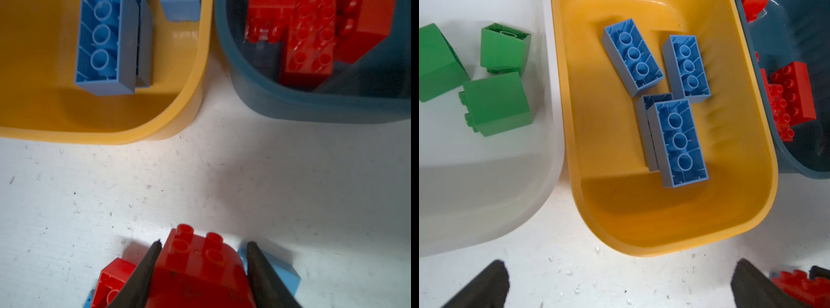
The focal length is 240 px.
### I need to center on the yellow container at <646, 246>. Shift left or right?
Looks like right.

### Suppose you drive the end effector forward by 0.017m. Would you still come up short of the yellow container at <646, 246>? (Y/N)
Y

